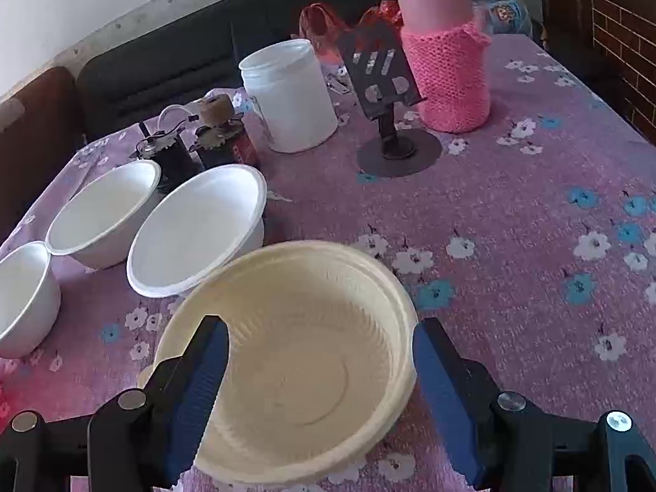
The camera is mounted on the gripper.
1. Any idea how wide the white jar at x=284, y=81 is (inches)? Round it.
roughly 3 inches
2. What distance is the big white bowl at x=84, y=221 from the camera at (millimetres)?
roughly 394 millimetres
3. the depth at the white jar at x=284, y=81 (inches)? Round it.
roughly 15 inches
